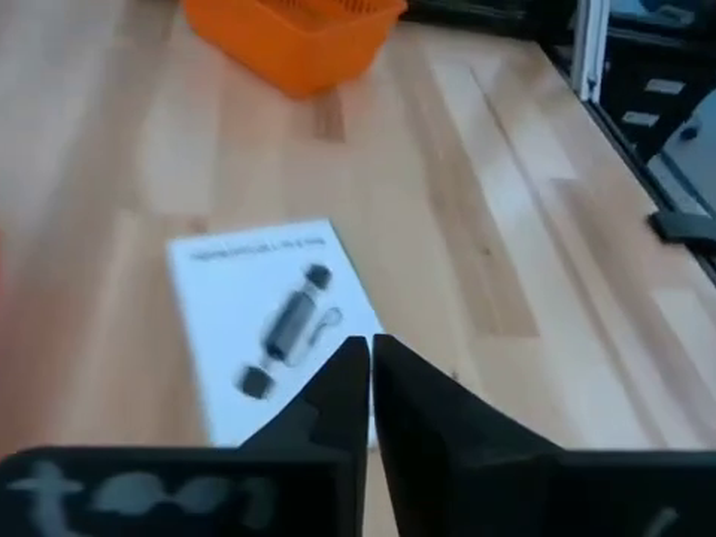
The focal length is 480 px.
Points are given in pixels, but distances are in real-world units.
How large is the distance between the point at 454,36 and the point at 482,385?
406 mm

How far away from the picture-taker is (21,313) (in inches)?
8.06

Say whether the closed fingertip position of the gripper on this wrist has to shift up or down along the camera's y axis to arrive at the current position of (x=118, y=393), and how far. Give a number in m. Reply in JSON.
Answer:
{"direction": "down", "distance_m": 0.031}

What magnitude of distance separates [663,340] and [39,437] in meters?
0.31

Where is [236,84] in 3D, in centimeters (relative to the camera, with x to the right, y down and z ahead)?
(-9.2, -14.0, 36.2)

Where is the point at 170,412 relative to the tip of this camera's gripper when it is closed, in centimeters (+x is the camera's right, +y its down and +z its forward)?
(-8.0, 3.9, 8.3)

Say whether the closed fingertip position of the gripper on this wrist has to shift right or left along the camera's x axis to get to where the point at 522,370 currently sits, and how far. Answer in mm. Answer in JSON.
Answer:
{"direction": "right", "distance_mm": 78}

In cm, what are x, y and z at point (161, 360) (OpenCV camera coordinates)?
(-8.6, 4.0, 20.6)

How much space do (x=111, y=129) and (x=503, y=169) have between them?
0.27 metres

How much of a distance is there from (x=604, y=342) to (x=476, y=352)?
0.261 ft

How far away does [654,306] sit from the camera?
0.30 m

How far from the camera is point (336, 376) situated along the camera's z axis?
0.08 metres

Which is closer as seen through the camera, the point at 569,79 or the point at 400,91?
the point at 400,91

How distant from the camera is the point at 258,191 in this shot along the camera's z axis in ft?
0.95

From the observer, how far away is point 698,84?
59.3 centimetres

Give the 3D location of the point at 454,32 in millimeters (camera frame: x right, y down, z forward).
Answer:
(101, -250, 518)

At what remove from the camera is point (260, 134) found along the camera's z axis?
0.33 metres

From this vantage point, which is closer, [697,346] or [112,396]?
[112,396]

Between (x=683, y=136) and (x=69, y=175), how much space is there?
9.377 ft

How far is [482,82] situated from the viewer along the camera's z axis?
45.1 cm

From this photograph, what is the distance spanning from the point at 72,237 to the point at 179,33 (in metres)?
0.24

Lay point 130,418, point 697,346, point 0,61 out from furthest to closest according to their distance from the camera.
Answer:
1. point 0,61
2. point 697,346
3. point 130,418

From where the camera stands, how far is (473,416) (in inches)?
2.68

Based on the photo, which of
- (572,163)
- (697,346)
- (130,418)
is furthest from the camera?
(572,163)

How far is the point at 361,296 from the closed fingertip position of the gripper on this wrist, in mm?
125

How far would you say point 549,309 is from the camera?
279mm

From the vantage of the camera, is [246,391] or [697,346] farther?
[697,346]
